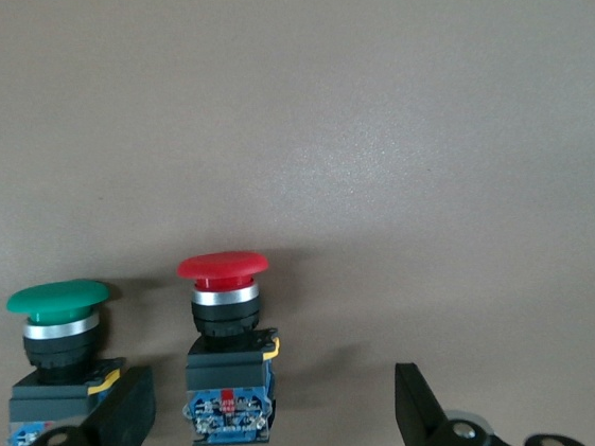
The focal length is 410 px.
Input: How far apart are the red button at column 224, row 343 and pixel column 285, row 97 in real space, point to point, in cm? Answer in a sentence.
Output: Measured point to point, the red button at column 224, row 343 and pixel column 285, row 97 are 11.7 centimetres apart.
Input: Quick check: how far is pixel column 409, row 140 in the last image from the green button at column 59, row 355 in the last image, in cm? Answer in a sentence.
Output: The Euclidean distance from pixel column 409, row 140 in the last image to the green button at column 59, row 355 in the last image measures 18.5 centimetres.
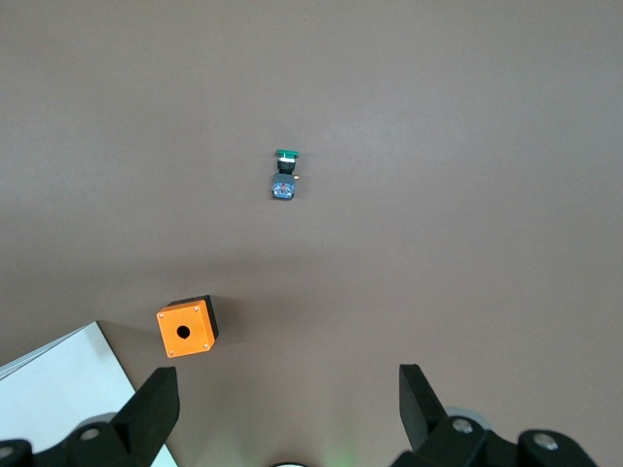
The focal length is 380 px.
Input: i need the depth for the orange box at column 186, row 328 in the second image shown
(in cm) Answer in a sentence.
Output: The depth at the orange box at column 186, row 328 in the second image shown is 61.9 centimetres.
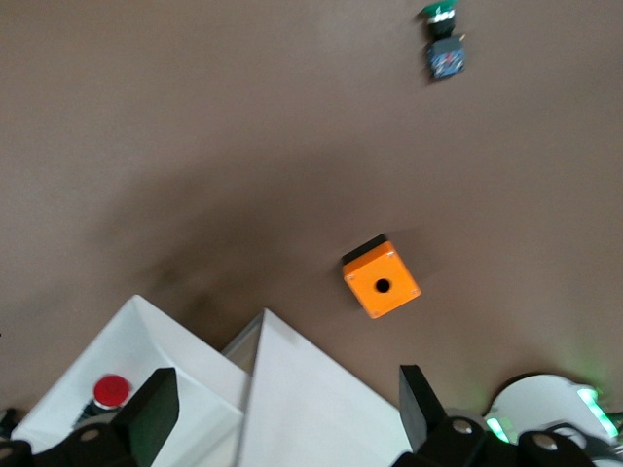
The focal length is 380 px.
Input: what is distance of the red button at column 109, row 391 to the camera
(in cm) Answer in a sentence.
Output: The depth at the red button at column 109, row 391 is 42.9 centimetres.
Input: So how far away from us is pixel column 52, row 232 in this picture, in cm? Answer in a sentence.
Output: The estimated depth of pixel column 52, row 232 from the camera is 53.4 centimetres.
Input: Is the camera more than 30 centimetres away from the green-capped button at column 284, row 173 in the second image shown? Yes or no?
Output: Yes
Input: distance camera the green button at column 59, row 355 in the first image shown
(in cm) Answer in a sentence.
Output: Relative to the camera, the green button at column 59, row 355 in the first image shown sits at a depth of 17.6 centimetres.
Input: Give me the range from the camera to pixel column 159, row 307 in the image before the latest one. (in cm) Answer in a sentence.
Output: The camera is separated from pixel column 159, row 307 in the image before the latest one by 66.8 centimetres.
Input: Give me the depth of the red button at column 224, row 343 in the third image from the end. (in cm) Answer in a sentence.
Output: The red button at column 224, row 343 in the third image from the end sits 18.0 centimetres from the camera.
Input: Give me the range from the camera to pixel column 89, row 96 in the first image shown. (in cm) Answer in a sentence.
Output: The depth of pixel column 89, row 96 in the first image shown is 19.7 centimetres.
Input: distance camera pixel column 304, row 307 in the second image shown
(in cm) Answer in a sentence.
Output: Looking through the camera, pixel column 304, row 307 in the second image shown is about 66.8 centimetres away.
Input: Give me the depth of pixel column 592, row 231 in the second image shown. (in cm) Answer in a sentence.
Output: The range from the camera to pixel column 592, row 231 in the second image shown is 64.6 centimetres.
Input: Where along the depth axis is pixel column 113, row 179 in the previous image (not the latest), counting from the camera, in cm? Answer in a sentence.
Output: The distance between the camera and pixel column 113, row 179 in the previous image (not the latest) comes out to 63.9 centimetres.
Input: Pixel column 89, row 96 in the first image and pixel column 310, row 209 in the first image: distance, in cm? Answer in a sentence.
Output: From pixel column 89, row 96 in the first image to pixel column 310, row 209 in the first image it is 11.9 centimetres.
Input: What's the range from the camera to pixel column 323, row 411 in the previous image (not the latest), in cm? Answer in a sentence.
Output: The range from the camera to pixel column 323, row 411 in the previous image (not the latest) is 69.4 centimetres.
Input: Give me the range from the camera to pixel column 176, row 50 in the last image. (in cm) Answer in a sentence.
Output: Looking through the camera, pixel column 176, row 50 in the last image is about 45.1 centimetres away.
